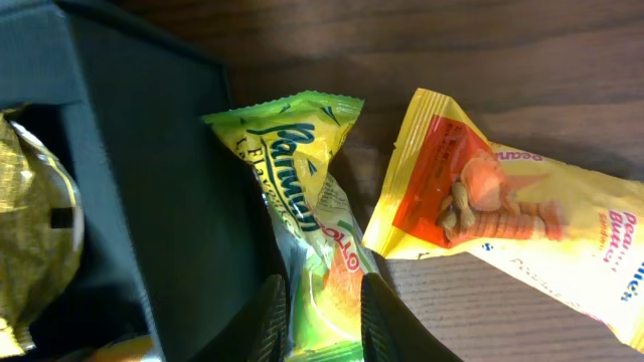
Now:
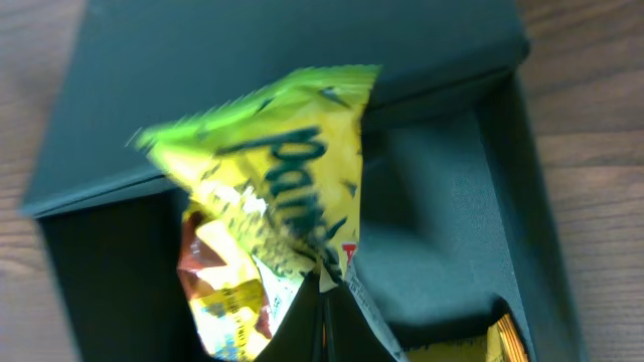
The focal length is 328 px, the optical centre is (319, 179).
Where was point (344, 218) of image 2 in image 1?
moved
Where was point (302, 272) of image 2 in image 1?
moved
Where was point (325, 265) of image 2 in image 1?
moved
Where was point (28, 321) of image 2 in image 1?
out of view
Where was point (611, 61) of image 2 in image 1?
[343, 42]
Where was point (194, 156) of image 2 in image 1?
moved
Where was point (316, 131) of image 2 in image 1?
moved
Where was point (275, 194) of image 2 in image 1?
moved
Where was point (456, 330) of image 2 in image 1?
hidden
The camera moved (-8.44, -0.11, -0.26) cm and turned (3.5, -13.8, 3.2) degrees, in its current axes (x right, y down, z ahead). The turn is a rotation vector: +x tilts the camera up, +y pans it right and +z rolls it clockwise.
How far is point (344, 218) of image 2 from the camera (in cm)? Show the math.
Same point in image 1: it moved, so can't triangulate
Depth ≈ 8.8 cm
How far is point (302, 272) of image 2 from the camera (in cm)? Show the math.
Same point in image 1: it moved, so can't triangulate
Depth ≈ 9.0 cm
